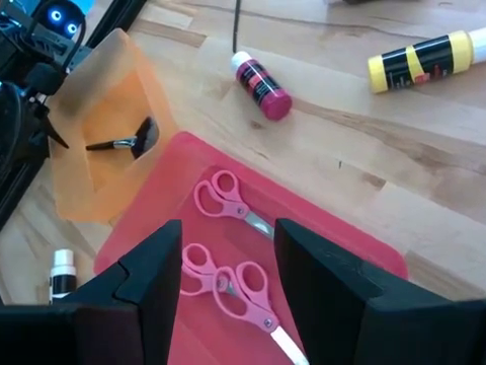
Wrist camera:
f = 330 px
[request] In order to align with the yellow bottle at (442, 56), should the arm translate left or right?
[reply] right
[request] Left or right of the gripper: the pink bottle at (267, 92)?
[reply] right
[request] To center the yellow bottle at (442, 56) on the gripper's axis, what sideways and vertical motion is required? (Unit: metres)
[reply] 0.189 right / 0.057 up
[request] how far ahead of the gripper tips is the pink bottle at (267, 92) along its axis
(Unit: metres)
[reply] 0.269
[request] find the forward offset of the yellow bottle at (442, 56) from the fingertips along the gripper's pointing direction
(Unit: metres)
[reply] 0.198
